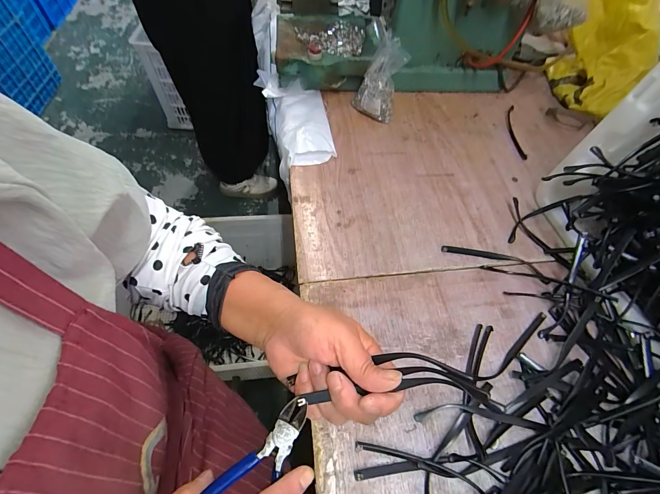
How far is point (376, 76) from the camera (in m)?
0.498
